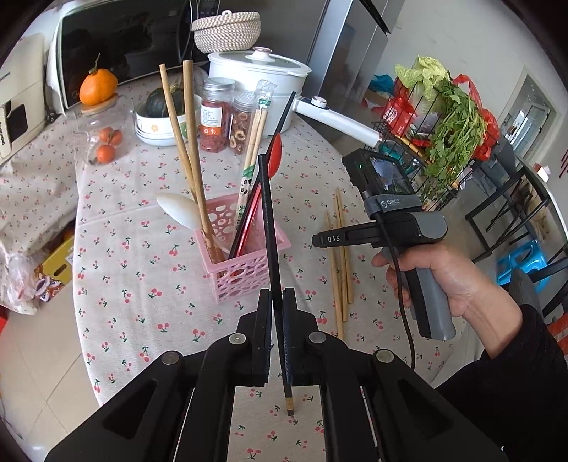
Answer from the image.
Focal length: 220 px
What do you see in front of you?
I see a table with a patterned cloth, holding a basket of utensils, loose chopsticks, jars, a large white pot and some squashes, while a person's hand holds a black device on the right.

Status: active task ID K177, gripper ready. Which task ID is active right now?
The active task ID is K177.

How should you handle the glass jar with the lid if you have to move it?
Grip it gently but firmly around its sides and keep it upright so that it doesn't slip or break.

How much distance separates the camera from the green squash at pixel (156, 104)? Tell me briefly.
Depth: 32.4cm.

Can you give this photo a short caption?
A gripper reaches over a kitchen table where utensils and chopsticks stand in a plastic holder.

